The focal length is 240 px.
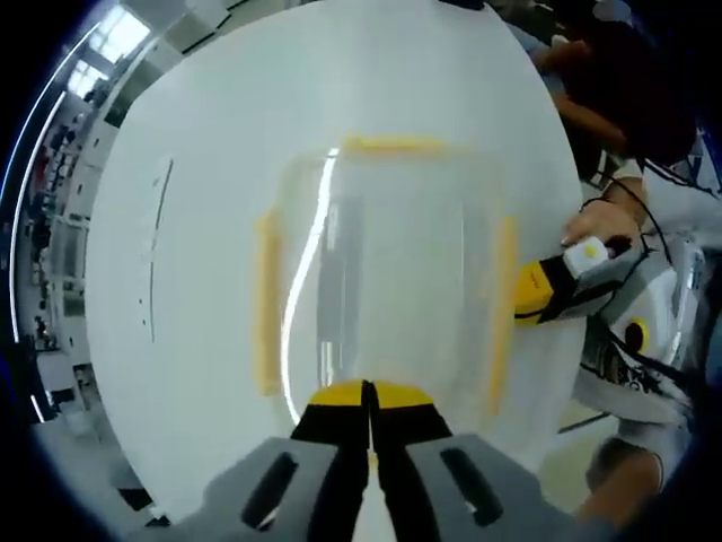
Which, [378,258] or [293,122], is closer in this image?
[378,258]

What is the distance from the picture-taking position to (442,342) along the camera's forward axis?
189mm

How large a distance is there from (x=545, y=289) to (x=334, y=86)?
0.304 meters

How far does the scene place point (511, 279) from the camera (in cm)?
18.3

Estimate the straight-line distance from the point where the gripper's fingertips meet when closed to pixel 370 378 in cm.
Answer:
8.7

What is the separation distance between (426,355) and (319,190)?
0.179m

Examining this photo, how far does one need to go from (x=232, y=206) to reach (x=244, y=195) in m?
0.018

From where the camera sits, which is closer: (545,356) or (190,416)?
(545,356)

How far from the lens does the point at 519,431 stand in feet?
0.549

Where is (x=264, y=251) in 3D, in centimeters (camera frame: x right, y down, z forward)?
(-10.1, -1.9, 22.0)

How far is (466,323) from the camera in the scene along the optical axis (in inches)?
7.37

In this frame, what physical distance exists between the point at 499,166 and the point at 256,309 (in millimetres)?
279

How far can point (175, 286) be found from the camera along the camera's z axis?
9.52 inches

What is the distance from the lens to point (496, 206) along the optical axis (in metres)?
0.189

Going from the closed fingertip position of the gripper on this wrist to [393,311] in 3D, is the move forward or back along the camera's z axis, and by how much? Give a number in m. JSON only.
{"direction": "forward", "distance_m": 0.073}

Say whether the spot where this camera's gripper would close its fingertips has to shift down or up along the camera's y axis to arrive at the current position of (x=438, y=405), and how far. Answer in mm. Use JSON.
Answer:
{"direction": "down", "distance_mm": 74}

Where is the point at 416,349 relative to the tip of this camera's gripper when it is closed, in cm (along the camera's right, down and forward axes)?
(4.5, 1.7, 6.8)

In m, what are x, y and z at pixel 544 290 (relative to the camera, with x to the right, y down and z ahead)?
(0.132, 0.015, 0.140)

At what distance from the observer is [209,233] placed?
235 millimetres

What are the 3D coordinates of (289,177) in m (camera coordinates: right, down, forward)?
(-0.079, -0.094, 0.222)

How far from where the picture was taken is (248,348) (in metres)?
0.217

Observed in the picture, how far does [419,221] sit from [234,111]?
30.7 centimetres

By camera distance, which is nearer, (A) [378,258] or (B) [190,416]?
(A) [378,258]

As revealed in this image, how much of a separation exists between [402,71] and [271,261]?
26.9 cm

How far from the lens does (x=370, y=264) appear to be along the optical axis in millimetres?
203
